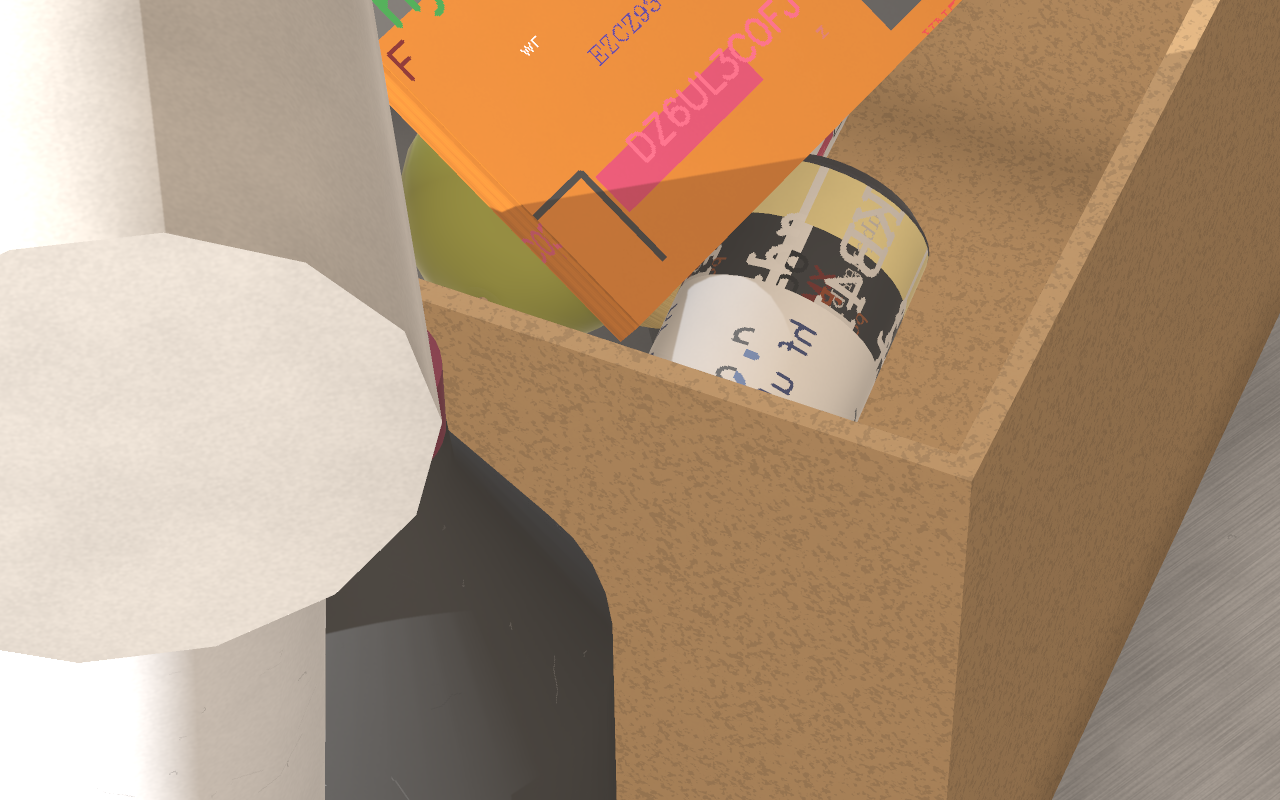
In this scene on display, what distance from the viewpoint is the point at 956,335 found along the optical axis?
114.6cm

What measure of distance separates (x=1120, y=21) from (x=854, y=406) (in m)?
0.193

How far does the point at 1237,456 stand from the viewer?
1.120 m

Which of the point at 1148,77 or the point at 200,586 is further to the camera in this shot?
the point at 1148,77

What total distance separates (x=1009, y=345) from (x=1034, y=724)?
0.598 ft

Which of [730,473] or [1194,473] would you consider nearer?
[730,473]

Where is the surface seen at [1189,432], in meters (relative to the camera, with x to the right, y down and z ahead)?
(0.142, 0.008, 1.069)

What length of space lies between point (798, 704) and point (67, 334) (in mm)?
436

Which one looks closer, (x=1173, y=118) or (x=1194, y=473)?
(x=1173, y=118)

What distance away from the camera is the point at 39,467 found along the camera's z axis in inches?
20.00

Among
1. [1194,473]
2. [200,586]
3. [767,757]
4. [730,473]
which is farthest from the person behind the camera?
[1194,473]

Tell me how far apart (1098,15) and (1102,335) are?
0.246 metres

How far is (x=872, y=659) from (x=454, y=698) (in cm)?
15.7

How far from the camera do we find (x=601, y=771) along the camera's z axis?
794 millimetres

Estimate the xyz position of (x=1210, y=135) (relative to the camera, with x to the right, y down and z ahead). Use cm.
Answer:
(13.3, -6.2, 96.2)

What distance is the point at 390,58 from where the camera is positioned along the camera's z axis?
93.5cm

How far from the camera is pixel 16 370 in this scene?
49.4cm

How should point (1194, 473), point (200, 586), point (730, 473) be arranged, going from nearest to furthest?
point (200, 586)
point (730, 473)
point (1194, 473)

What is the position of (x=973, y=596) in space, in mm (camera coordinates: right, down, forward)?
(70, 41, 867)

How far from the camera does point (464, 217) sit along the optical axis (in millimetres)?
991

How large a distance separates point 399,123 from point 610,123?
25.7 centimetres

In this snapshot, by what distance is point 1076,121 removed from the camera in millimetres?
1172

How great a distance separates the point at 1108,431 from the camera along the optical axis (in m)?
0.957
